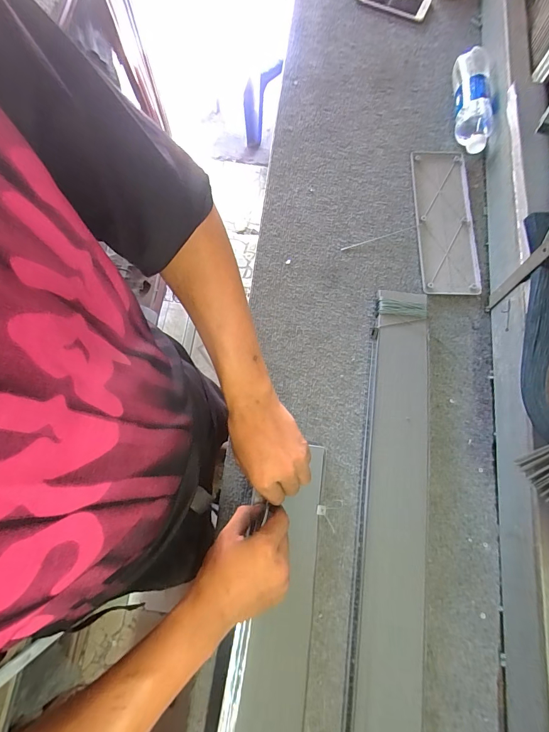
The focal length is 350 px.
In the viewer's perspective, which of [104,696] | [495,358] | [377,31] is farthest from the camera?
[377,31]

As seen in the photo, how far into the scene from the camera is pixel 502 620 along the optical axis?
0.477 meters

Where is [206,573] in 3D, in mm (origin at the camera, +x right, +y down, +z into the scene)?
(-72, 220, 372)

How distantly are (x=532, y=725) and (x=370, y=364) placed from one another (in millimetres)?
471

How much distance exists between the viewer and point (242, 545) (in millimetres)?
375

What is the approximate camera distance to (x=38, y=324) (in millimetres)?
202

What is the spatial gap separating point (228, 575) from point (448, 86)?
0.893m

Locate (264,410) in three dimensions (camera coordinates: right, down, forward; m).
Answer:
(-0.012, 0.052, 0.402)

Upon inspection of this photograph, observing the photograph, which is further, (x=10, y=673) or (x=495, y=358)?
(x=10, y=673)

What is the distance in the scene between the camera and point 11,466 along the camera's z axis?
19.9 cm

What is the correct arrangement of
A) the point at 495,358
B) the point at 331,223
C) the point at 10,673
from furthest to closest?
the point at 10,673 → the point at 331,223 → the point at 495,358

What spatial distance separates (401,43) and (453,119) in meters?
0.210

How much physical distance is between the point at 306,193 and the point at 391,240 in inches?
6.96

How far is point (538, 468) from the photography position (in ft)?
1.359

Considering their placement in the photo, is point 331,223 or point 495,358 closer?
point 495,358

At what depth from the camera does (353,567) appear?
1.616 ft

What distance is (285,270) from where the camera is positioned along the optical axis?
0.604 meters

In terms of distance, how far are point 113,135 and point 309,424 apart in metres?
0.423

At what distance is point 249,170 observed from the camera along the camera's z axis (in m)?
1.754

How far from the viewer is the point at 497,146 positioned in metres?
0.611

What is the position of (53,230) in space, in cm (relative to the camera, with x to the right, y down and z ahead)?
(-14.4, -8.8, 22.7)

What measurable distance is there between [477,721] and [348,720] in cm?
16.5
